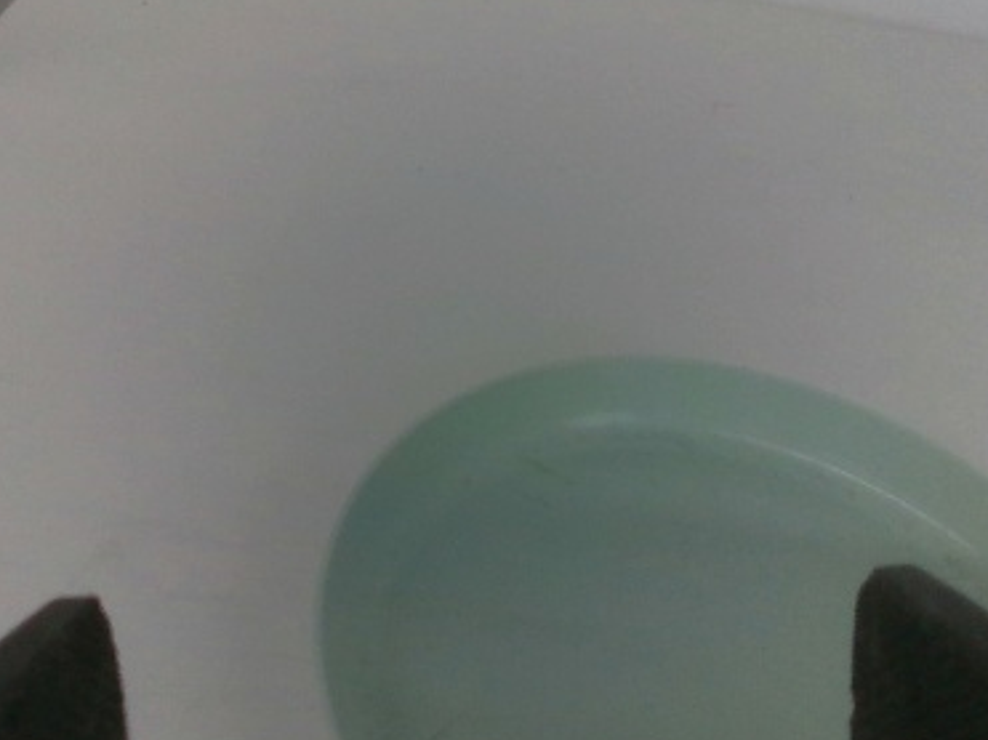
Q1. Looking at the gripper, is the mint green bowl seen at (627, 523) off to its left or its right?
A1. Right, no doubt.

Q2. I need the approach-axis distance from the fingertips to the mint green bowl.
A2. Around 166mm forward.

